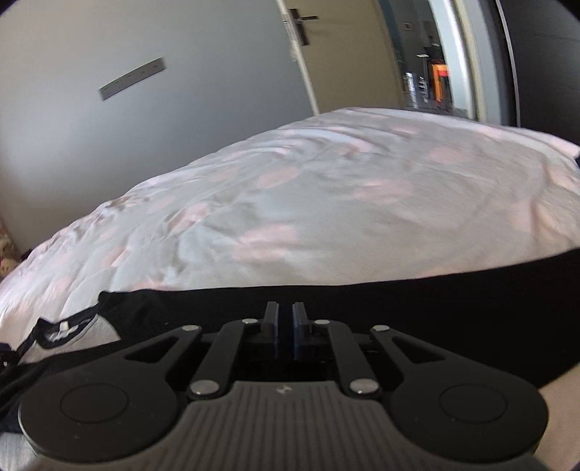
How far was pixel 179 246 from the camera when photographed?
33.3 cm

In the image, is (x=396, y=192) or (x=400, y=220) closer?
(x=400, y=220)

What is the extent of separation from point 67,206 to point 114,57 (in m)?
1.002

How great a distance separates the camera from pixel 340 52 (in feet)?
4.433

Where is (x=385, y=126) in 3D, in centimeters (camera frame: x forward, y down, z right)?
(53.2, -26.0, 22.1)

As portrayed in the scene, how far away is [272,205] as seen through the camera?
343 mm

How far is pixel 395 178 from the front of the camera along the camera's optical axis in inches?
12.36

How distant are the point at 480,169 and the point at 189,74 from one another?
1590mm

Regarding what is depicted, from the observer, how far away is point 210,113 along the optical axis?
1434 mm

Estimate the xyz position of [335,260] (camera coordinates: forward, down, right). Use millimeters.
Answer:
(223, 14, 42)

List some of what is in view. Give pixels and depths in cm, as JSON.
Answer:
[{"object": "bed", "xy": [326, 202], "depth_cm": 30.8}, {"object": "dark handle", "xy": [300, 25], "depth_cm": 119.6}, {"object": "grey wall", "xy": [108, 137], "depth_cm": 129.4}, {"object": "small grey strip", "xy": [132, 79], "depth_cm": 120.2}, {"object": "door", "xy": [347, 54], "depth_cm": 137.2}]

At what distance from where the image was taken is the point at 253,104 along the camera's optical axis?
147.3cm

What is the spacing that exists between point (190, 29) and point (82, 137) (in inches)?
36.55

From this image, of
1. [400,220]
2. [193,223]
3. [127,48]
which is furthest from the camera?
[127,48]

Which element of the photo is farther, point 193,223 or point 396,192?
point 193,223

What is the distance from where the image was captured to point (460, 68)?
184.6cm

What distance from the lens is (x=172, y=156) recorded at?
1470mm

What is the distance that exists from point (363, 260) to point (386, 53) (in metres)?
1.963
